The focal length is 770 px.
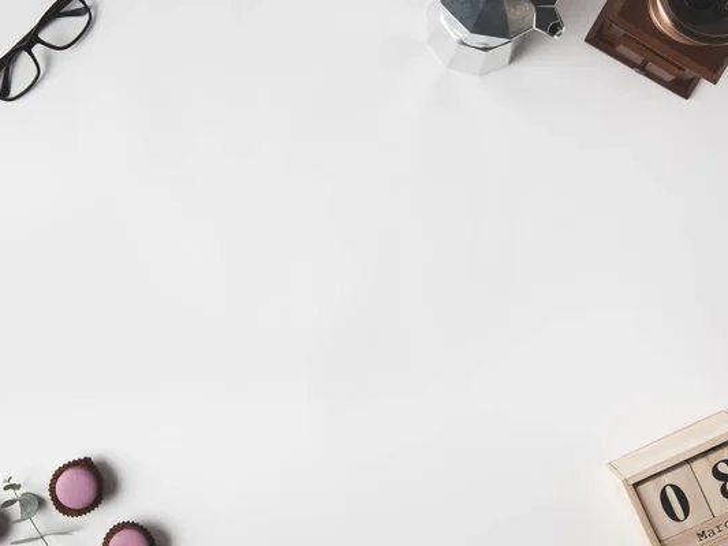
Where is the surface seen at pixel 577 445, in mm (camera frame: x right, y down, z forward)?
(262, 213, 950)

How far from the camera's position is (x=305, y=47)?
943mm

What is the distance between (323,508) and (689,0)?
2.36 feet

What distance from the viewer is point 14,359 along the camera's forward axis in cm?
99

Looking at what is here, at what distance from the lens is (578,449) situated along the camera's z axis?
0.95 meters

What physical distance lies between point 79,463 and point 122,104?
451 millimetres

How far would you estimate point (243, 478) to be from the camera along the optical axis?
0.98m

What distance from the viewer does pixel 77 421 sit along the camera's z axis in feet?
3.24

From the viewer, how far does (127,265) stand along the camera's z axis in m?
0.97

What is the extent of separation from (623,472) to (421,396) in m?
0.25

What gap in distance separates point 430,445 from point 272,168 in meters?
0.39

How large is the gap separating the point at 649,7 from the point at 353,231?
1.36 ft

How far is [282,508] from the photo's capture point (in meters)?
0.97

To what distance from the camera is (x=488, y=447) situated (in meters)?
0.95

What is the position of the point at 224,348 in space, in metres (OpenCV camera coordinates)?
(-0.17, 0.09, 0.97)

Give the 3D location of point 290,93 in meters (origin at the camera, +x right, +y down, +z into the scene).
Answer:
(-0.09, -0.22, 0.95)

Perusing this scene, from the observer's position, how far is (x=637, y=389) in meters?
0.94

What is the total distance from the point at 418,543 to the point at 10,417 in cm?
54
